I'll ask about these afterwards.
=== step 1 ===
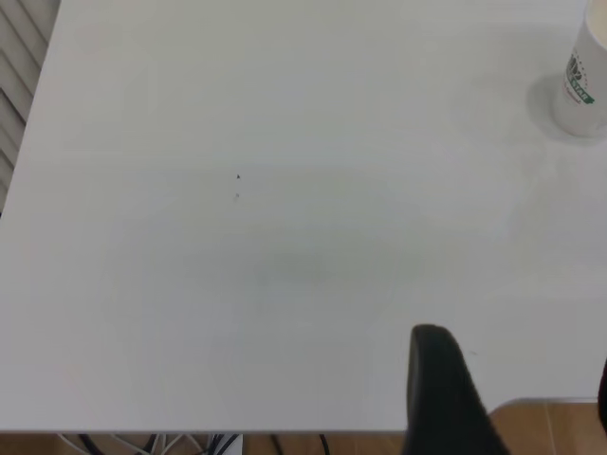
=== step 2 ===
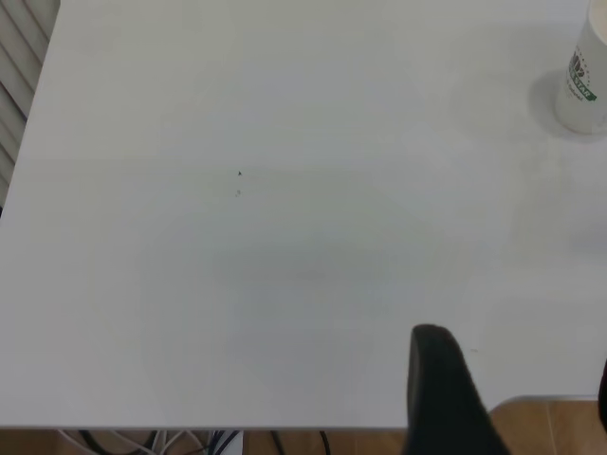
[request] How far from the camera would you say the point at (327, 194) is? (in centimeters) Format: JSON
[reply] {"result_cm": 54.1}
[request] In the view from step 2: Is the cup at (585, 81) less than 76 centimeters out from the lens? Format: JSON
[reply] {"result": true}
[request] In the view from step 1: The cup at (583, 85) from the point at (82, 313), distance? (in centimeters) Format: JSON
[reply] {"result_cm": 47.5}
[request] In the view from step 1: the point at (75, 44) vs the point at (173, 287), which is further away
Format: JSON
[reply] {"result": "point at (75, 44)"}
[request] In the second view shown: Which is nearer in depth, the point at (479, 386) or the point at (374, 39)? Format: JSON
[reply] {"result": "point at (479, 386)"}
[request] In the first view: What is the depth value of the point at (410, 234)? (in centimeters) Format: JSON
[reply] {"result_cm": 52.3}
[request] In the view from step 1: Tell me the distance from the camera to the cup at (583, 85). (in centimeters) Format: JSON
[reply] {"result_cm": 51.5}
